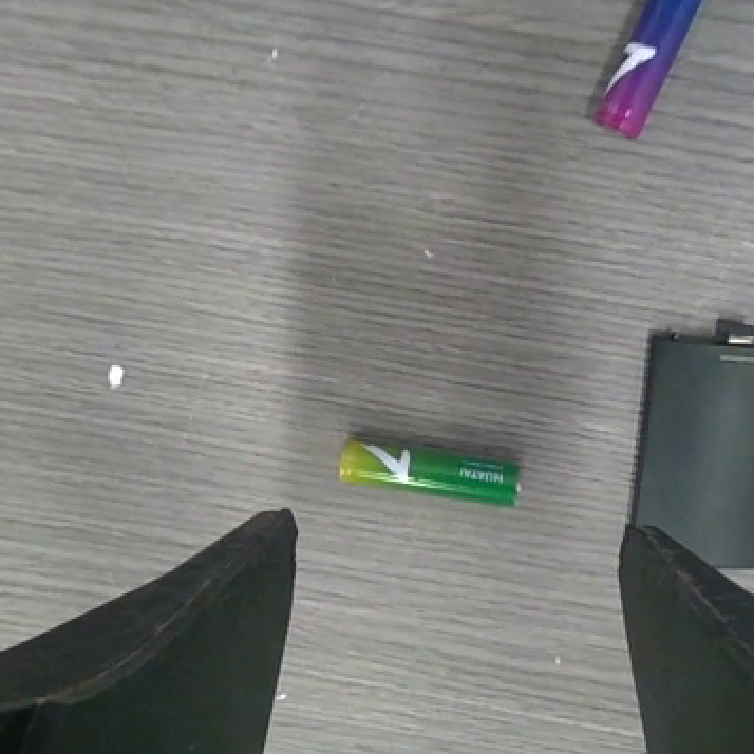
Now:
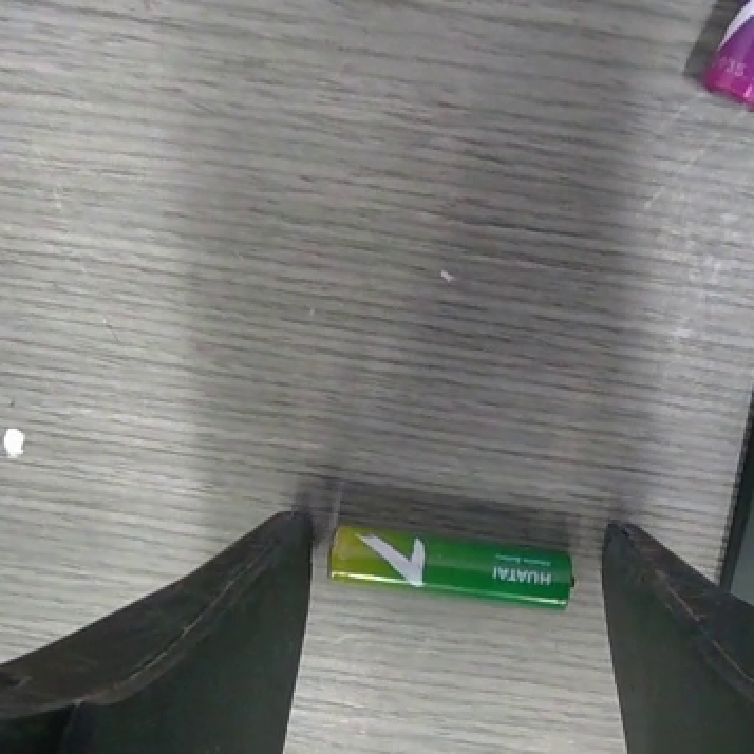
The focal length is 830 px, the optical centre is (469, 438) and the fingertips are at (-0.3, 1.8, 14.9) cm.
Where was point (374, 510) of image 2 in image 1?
[374, 430]
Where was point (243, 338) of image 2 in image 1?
[284, 298]
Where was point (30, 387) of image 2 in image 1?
[131, 334]
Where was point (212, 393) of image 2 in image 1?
[260, 339]
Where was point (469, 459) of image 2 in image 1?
[443, 390]
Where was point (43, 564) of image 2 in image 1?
[126, 474]
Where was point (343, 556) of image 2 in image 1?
[350, 459]
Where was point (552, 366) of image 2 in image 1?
[502, 319]
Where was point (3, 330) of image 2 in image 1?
[116, 291]
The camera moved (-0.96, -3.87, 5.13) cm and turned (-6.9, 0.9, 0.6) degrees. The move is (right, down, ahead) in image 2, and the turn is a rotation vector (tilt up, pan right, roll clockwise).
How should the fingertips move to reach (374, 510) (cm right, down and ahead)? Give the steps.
Match in image 1: (374, 430)
Lens distortion: small
With the camera's turn undone = (374, 430) rotated by (6.9, -0.9, -0.6) degrees = (359, 330)
Shift in y = 330 - 510 = -180 px
Pixels from centre = 330 - 438 = -108 px
Depth = (focal length * move down - pixels from centre * move ahead) / shift = (830 * (-3.87) - (-108) * 5.13) / (-180) = (-3212.1 - (-554.04)) / (-180) = -2658.06 / (-180) = 14.8 cm
Right of the camera = (x - centre x) * depth / focal length = (374 - 469) * 14.8 / 830 = -1.7 cm
Down from the camera = (y - centre y) * depth / focal length = (510 - 438) * 14.8 / 830 = 1.3 cm
Offset = (right, down, depth) - fingertips = (-1.7, 1.3, 14.8) - (-0.3, 1.8, 14.9) = (-1.4, -0.5, -0.1) cm
Between the fingers? yes
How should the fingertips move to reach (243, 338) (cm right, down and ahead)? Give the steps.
Match in image 1: (284, 298)
Lens distortion: small
With the camera's turn undone = (284, 298) rotated by (6.9, -0.9, -0.6) degrees = (263, 194)
Shift in y = 194 - 338 = -144 px
Pixels from centre = 194 - 438 = -244 px
Depth = (focal length * move down - pixels from centre * move ahead) / shift = (830 * (-3.87) - (-244) * 5.13) / (-144) = (-3212.1 - (-1251.72)) / (-144) = -1960.38 / (-144) = 13.6 cm
Right of the camera = (x - centre x) * depth / focal length = (243 - 469) * 13.6 / 830 = -3.7 cm
Down from the camera = (y - centre y) * depth / focal length = (338 - 438) * 13.6 / 830 = -1.6 cm
Offset = (right, down, depth) - fingertips = (-3.7, -1.6, 13.6) - (-0.3, 1.8, 14.9) = (-3.4, -3.4, -1.3) cm
Between the fingers? no
